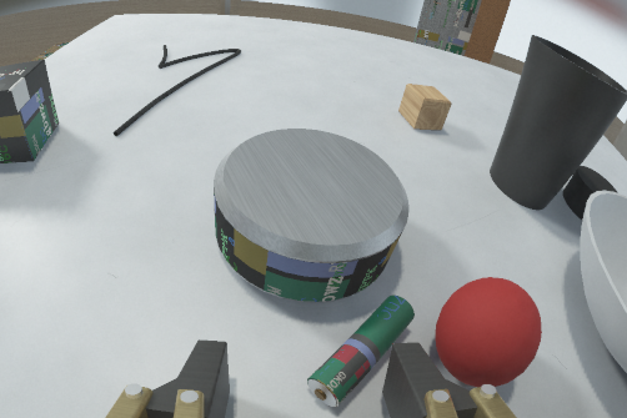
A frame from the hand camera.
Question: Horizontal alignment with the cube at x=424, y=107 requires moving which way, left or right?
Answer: right

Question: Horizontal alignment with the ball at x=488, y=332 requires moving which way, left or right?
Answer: right

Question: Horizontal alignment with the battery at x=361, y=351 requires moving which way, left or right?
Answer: right

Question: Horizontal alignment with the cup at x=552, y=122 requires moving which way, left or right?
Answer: right

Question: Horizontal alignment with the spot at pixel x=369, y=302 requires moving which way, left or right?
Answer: right

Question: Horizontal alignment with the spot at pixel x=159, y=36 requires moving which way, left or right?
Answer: left

